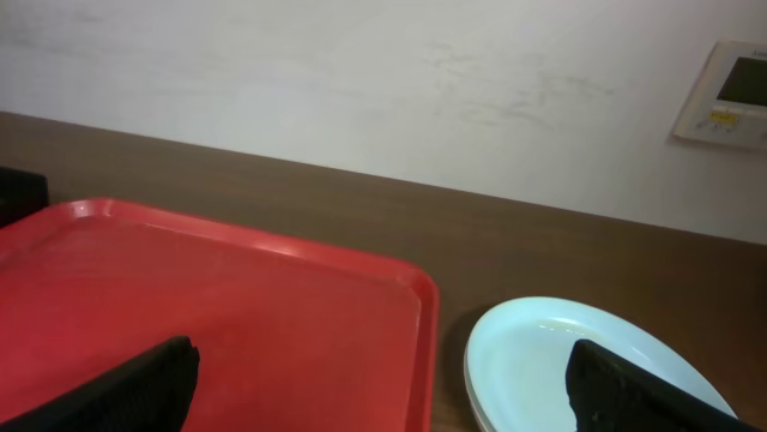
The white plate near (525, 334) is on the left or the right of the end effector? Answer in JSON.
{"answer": "right"}
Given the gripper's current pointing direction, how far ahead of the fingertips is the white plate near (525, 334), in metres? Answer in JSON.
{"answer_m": 0.199}
